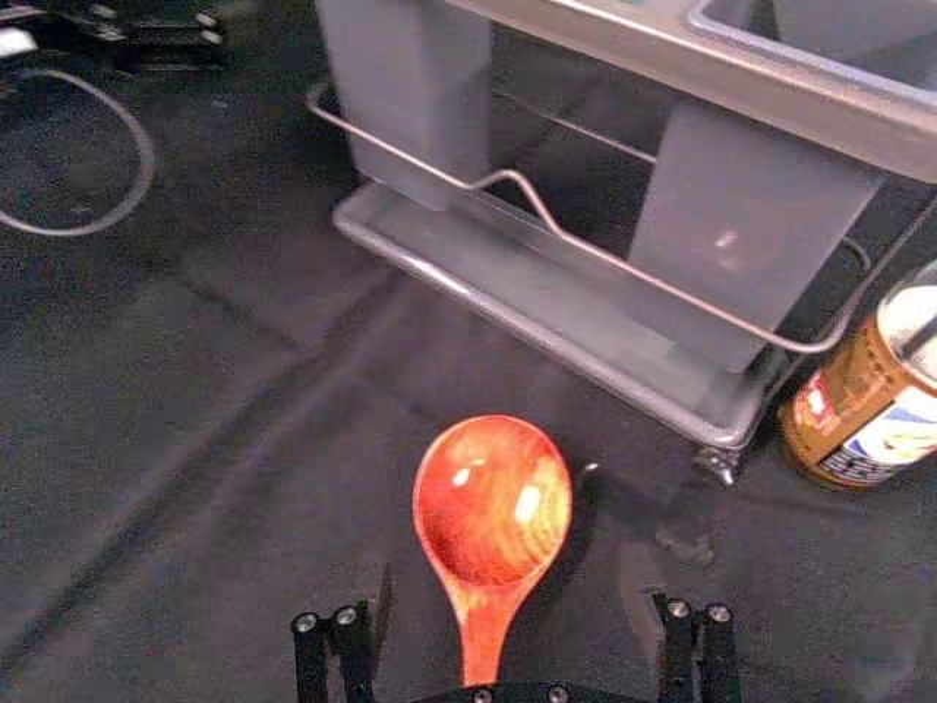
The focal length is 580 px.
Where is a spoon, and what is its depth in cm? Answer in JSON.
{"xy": [492, 494], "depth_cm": 23.2}
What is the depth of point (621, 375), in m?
0.263
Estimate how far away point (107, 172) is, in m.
0.354
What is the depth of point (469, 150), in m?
0.270
